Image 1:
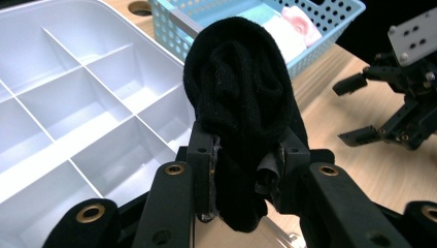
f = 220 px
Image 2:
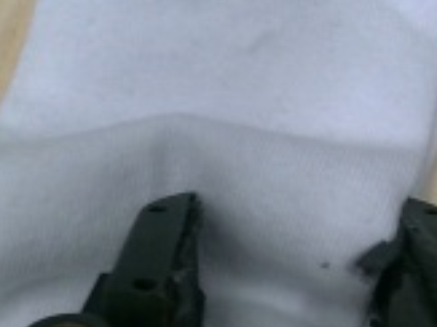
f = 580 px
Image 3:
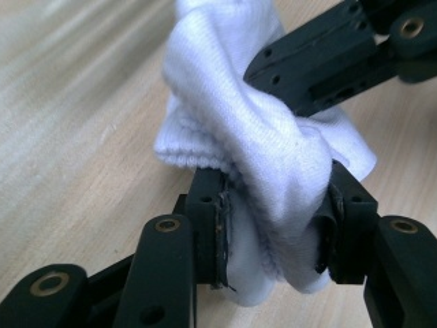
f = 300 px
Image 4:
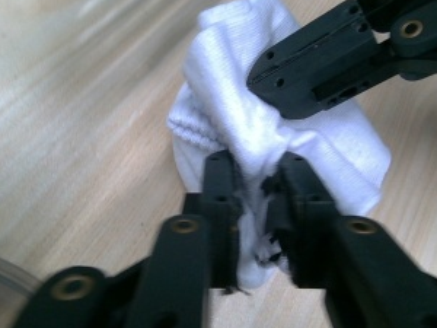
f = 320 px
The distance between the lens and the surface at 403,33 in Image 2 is 10 cm.
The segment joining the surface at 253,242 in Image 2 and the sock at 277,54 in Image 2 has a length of 3 cm.
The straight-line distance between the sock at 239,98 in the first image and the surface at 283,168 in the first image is 3 cm.
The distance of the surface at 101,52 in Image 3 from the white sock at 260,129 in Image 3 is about 8 cm.
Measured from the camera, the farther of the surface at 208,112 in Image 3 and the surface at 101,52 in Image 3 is the surface at 101,52 in Image 3.
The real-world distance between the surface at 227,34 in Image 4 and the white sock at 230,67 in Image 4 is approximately 1 cm.
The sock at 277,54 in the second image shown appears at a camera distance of 10 cm.
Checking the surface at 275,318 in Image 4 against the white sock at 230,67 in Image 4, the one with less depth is the white sock at 230,67 in Image 4.
